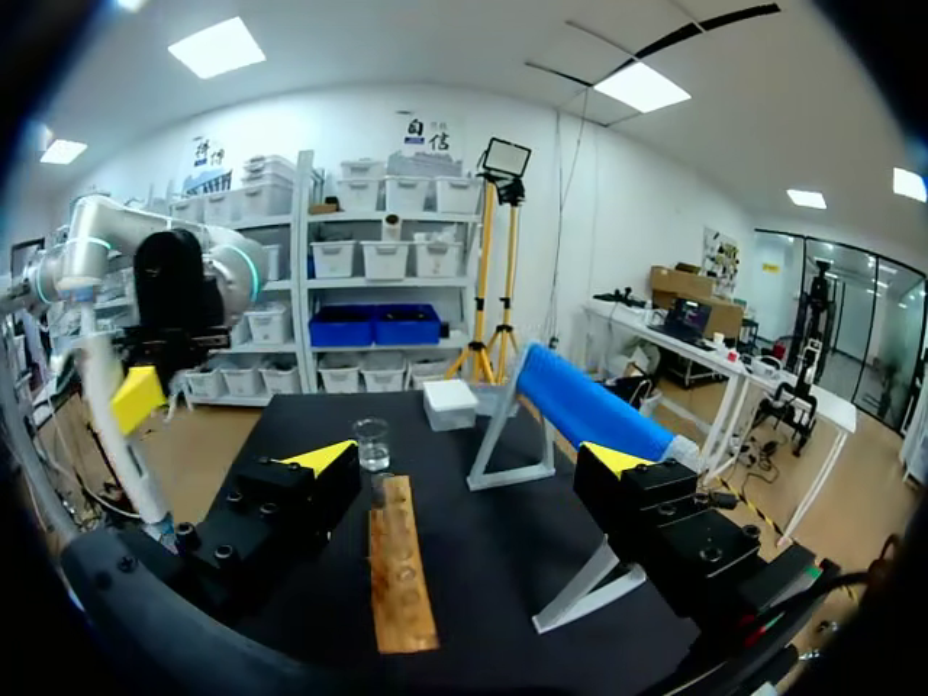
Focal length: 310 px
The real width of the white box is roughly 119 millimetres.
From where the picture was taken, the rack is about 248 millimetres away.
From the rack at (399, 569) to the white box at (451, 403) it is 425 millimetres.
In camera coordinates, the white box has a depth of 660 millimetres.
